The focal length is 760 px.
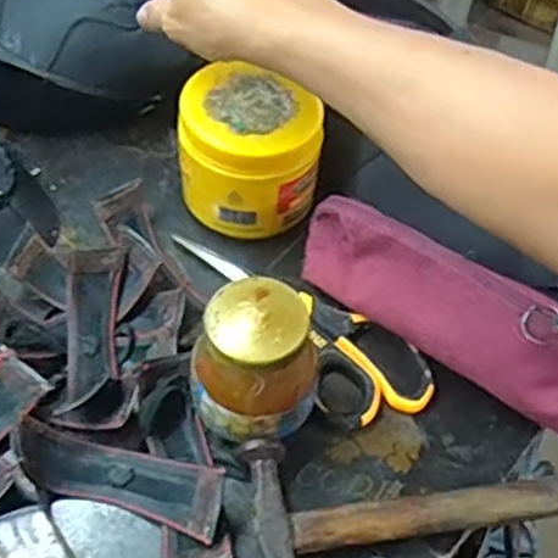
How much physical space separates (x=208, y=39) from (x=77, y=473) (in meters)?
0.25

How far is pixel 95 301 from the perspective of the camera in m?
0.48

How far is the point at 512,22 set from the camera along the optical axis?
2.06 metres

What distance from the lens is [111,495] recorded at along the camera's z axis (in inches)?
16.56

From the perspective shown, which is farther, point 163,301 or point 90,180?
point 90,180

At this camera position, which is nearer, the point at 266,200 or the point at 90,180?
the point at 266,200

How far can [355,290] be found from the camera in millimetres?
490

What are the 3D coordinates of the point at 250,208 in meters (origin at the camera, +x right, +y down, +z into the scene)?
(-0.019, -0.047, 0.507)

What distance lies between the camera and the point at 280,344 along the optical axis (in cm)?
38.3

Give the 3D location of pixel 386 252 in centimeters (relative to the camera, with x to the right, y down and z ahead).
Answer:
(6.7, -1.6, 47.0)

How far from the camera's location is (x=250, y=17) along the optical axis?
40.4 centimetres

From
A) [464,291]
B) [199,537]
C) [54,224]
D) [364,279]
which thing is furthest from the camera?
[54,224]

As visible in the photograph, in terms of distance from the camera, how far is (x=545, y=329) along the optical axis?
425mm

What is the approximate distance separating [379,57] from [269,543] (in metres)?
0.25

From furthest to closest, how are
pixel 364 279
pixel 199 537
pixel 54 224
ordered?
1. pixel 54 224
2. pixel 364 279
3. pixel 199 537

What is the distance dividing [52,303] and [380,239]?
0.702 ft

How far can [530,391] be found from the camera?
1.458ft

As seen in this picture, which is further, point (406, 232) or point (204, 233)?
point (204, 233)

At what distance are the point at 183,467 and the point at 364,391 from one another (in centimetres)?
12.0

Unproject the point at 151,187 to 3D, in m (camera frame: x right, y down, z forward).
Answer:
(-0.096, -0.069, 0.571)

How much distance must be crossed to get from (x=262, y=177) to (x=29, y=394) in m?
0.20

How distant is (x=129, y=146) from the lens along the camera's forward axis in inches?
23.37

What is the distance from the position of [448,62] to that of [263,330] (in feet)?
0.52
